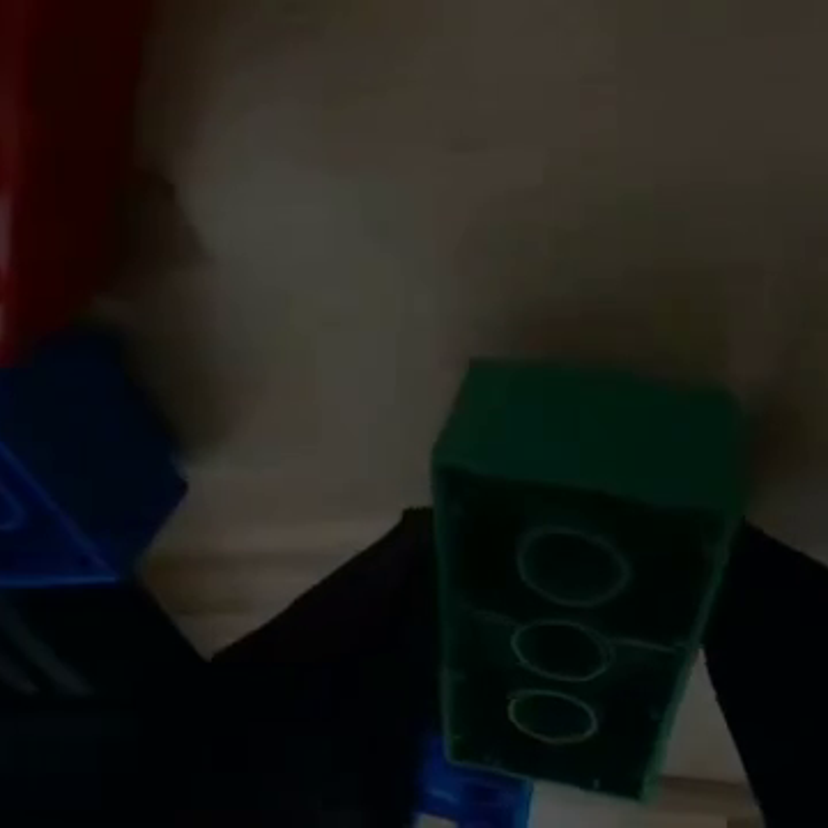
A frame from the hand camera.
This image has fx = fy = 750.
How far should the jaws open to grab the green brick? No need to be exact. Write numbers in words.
thirty-two millimetres

